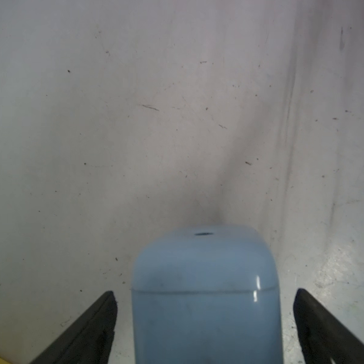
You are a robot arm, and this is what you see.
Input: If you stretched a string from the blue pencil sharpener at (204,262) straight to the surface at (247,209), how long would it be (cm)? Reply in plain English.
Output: As the crow flies, the blue pencil sharpener at (204,262) to the surface at (247,209) is 8.4 cm.
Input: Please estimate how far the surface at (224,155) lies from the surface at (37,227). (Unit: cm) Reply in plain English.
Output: The surface at (224,155) and the surface at (37,227) are 15.4 cm apart.
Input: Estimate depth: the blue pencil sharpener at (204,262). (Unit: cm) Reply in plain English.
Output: The camera depth at the blue pencil sharpener at (204,262) is 6.4 cm.
